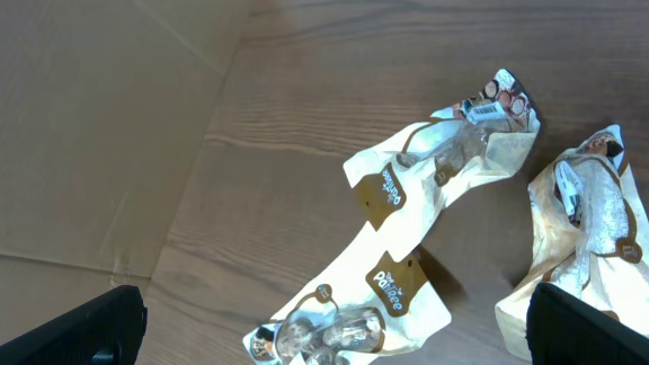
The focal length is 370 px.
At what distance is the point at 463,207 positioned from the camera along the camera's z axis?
409mm

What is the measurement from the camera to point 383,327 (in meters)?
0.38

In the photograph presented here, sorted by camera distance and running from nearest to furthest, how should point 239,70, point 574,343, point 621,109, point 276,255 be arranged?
point 574,343 < point 621,109 < point 276,255 < point 239,70

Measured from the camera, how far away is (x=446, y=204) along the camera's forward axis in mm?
414

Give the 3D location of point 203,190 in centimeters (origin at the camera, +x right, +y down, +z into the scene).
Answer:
(-20.5, 1.4, 61.3)

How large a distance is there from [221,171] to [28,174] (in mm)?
256

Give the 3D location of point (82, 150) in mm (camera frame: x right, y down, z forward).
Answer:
(-335, -45, 496)

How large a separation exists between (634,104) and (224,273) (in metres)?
0.53

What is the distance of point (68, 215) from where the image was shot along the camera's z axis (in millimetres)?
489

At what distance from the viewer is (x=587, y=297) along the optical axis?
1.027ft

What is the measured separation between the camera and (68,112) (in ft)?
1.56

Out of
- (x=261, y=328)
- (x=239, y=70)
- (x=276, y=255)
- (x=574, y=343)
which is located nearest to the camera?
(x=574, y=343)

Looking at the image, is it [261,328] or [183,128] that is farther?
[183,128]

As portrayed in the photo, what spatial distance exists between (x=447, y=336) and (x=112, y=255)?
48.0 cm

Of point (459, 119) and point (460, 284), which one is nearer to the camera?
point (460, 284)

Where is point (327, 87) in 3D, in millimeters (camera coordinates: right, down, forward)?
(4, -147, 563)

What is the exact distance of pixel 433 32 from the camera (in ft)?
1.66

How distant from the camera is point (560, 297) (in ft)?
0.25

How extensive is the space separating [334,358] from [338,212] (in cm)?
17.4

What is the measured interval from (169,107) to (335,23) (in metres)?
0.31

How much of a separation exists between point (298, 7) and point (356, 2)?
0.402ft

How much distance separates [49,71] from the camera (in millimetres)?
454

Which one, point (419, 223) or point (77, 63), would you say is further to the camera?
point (77, 63)
